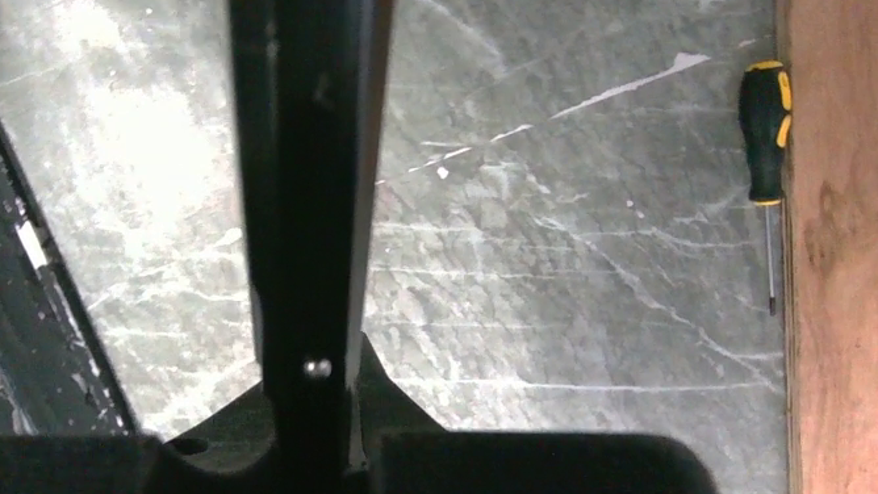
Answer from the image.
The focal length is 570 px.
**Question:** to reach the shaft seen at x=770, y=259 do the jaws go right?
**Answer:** yes

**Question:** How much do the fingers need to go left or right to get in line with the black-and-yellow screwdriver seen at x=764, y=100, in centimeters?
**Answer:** 24.5 cm right or so.

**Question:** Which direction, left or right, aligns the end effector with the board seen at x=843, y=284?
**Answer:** Right for the board seen at x=843, y=284.

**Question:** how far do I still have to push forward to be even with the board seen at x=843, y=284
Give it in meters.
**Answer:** That'd be 0.142 m.

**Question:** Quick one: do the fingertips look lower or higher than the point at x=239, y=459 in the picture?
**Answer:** In the picture, the fingertips appear higher than the point at x=239, y=459.

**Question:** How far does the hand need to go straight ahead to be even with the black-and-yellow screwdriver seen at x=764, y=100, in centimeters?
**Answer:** The black-and-yellow screwdriver seen at x=764, y=100 is 20.8 cm ahead.

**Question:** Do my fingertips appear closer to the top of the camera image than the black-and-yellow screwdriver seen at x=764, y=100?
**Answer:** No.

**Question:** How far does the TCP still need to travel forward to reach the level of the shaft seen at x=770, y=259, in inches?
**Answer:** The shaft seen at x=770, y=259 is 6.3 in ahead.

